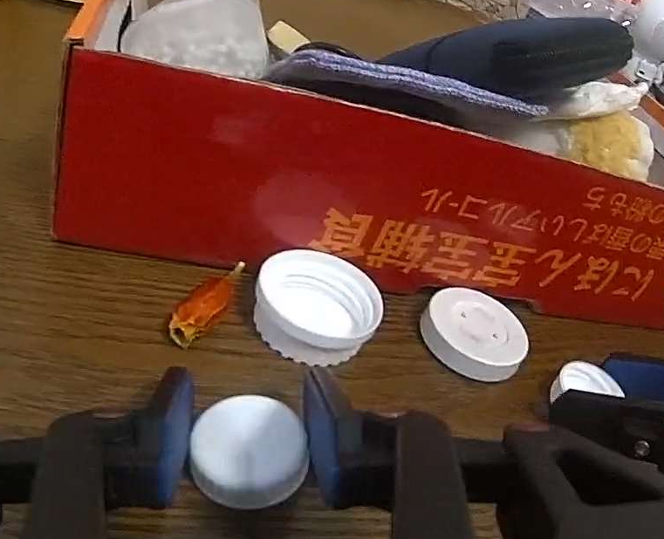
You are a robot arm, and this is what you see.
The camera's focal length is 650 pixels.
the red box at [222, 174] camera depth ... 196 millimeters
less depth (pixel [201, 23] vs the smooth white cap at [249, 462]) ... The smooth white cap at [249, 462]
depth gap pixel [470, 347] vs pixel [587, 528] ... 151 millimeters
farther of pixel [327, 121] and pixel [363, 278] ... Pixel [363, 278]
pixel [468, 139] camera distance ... 201 millimeters
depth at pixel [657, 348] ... 275 millimeters
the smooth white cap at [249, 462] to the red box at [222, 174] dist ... 95 millimeters
